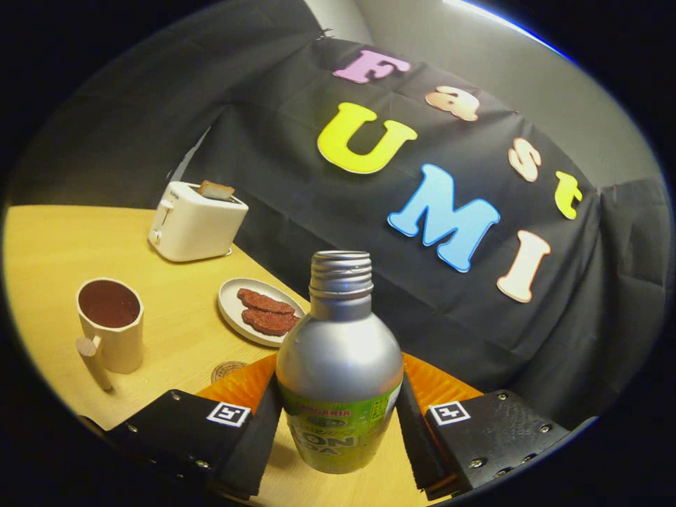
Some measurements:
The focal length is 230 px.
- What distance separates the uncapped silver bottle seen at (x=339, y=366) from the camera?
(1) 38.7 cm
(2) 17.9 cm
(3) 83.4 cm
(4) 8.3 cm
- 4
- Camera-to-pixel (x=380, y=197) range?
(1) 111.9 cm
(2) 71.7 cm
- 2
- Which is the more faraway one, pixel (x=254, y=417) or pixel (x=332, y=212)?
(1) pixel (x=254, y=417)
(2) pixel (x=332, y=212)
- 2
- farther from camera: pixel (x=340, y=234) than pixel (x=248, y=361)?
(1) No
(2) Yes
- 2
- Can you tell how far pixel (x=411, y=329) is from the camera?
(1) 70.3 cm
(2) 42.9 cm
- 1
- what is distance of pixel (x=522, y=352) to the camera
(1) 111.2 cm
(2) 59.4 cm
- 2
